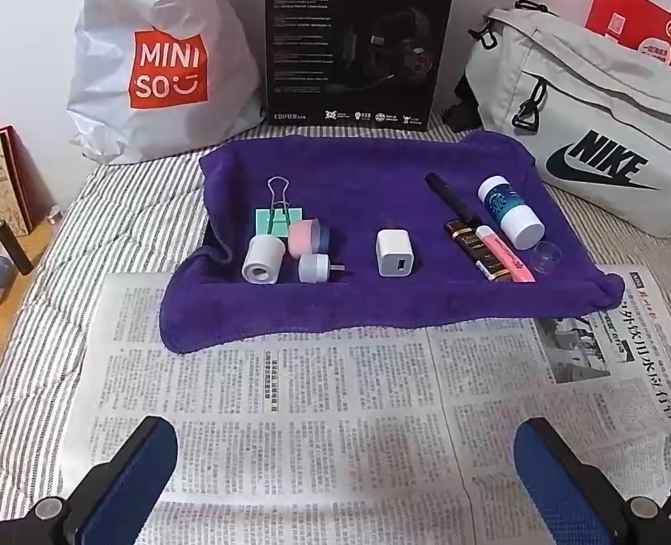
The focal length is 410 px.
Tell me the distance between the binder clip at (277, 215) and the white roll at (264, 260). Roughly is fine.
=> approximately 6 centimetres
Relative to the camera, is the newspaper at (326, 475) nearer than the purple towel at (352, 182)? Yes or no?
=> yes
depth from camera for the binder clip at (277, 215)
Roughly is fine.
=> approximately 36 centimetres
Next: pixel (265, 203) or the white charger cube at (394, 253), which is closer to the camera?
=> the white charger cube at (394, 253)
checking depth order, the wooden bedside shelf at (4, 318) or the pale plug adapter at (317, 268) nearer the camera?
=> the pale plug adapter
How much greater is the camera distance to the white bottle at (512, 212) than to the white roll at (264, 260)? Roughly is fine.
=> approximately 5 centimetres
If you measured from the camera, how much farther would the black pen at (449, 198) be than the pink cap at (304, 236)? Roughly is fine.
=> approximately 6 centimetres
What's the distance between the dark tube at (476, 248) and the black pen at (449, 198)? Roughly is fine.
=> approximately 7 centimetres
